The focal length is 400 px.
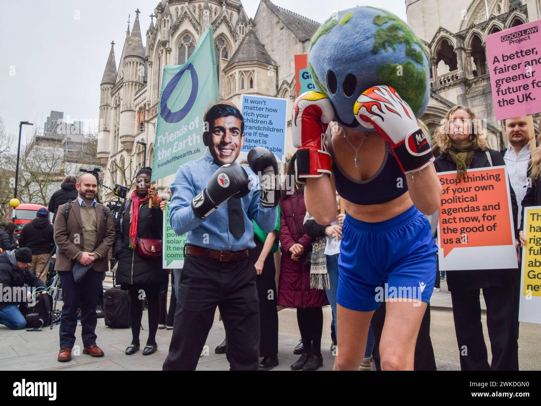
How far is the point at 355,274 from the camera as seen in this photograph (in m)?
2.38

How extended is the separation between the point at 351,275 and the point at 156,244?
381cm

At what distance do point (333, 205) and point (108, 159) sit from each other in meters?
56.0

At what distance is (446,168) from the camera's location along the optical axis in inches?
157

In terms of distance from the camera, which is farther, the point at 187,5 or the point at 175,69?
the point at 187,5

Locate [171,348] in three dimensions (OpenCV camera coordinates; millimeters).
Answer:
(-662, 970, 2698)

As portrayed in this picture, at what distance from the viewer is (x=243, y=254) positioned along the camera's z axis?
2984 mm

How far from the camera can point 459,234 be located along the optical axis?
12.7 feet

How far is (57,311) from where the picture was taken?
8201 mm

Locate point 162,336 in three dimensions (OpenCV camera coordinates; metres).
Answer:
(-1.72, 2.13, 6.45)

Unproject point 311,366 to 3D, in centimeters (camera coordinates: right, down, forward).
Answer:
(44, 176, 437)

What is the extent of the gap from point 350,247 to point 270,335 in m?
2.54

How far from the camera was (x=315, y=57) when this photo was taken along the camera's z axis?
84.7 inches

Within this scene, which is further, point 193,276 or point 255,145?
point 255,145

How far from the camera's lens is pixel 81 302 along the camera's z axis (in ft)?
18.0

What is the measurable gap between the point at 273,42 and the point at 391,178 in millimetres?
32416

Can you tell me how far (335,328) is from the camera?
482 cm

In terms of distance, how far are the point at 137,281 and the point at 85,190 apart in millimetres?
1513

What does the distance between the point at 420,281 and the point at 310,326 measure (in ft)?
9.07

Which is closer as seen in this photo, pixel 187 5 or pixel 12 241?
pixel 12 241

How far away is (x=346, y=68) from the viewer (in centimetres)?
200
